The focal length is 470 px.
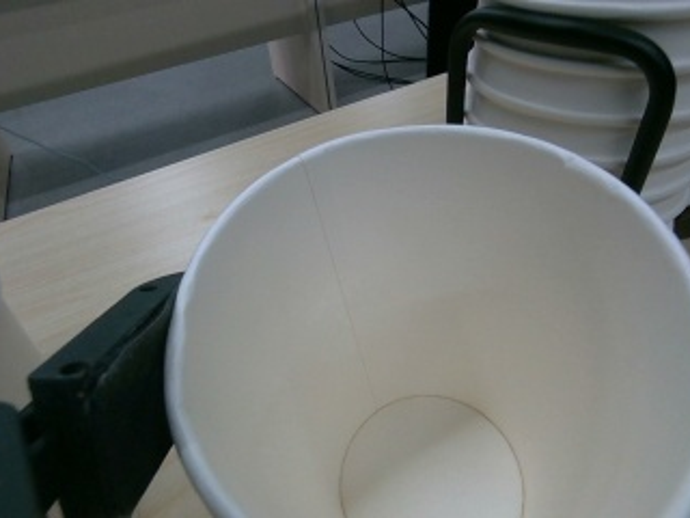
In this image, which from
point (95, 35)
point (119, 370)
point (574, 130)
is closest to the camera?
point (119, 370)

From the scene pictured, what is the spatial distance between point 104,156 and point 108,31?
0.516 meters

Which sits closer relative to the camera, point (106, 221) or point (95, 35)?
point (106, 221)

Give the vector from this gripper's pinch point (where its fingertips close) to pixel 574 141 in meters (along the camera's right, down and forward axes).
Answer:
(0.053, -0.042, 0.021)

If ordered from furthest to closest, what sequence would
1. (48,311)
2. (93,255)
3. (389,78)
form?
(389,78) > (93,255) > (48,311)

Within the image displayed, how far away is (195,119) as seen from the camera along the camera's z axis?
1.782 meters

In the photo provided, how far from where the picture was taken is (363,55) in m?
1.836

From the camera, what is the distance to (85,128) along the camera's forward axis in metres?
1.817

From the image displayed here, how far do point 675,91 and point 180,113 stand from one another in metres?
1.933

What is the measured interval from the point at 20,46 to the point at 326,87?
2.799 ft

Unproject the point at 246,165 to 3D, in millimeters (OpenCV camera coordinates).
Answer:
(-68, -65, 328)

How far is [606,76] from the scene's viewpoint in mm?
119

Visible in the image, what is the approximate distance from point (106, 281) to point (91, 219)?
0.066 metres

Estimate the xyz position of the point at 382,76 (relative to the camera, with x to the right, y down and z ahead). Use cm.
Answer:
(13.9, -66.8, 171.1)

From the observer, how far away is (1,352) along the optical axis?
0.323 ft

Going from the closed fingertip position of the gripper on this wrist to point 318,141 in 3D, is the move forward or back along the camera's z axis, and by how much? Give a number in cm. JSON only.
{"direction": "forward", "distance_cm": 23.2}

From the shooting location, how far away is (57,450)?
62 millimetres

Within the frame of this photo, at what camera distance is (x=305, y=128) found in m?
0.359

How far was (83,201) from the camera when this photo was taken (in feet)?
1.037

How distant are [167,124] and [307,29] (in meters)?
0.687

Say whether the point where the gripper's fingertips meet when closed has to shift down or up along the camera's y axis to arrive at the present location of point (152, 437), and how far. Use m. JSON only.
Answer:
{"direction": "down", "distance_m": 0.020}

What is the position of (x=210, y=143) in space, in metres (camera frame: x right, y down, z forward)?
(-0.466, -0.400, 1.644)

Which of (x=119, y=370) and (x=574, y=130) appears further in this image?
(x=574, y=130)

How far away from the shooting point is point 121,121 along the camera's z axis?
1.830 m

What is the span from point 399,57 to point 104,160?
1132 mm

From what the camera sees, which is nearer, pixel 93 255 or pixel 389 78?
pixel 93 255

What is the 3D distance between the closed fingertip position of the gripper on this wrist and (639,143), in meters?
0.077
